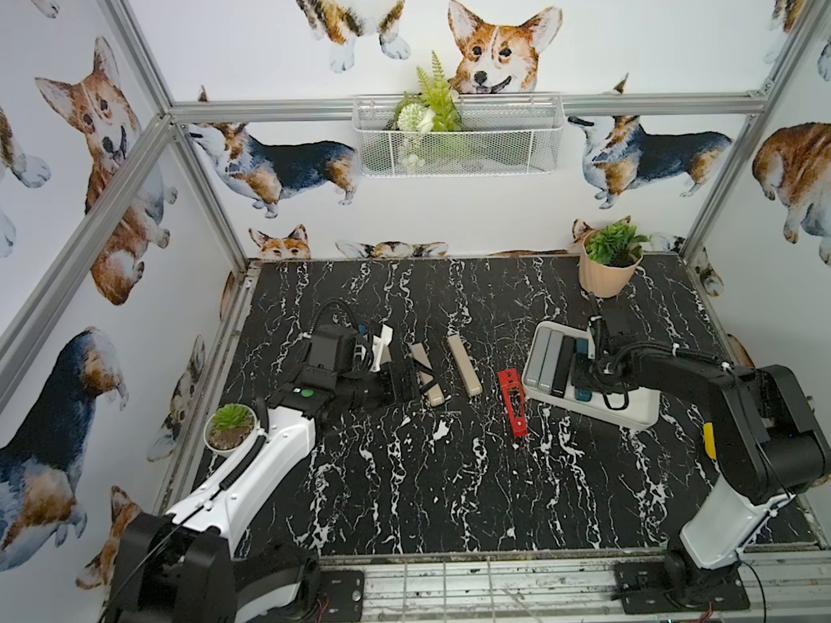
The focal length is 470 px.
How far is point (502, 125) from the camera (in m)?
0.957
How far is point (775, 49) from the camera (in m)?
0.892
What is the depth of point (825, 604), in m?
0.753
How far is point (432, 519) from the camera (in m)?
0.831
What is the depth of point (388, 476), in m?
0.881
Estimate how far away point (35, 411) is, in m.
0.619
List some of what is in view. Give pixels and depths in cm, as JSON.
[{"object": "fern with white flower", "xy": [425, 110], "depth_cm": 84.0}, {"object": "pink potted plant", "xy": [611, 254], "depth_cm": 106.8}]
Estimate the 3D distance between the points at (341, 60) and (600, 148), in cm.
57.6
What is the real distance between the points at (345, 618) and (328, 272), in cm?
76.2
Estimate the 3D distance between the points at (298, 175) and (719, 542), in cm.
102.9
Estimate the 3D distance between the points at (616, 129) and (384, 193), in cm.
54.1
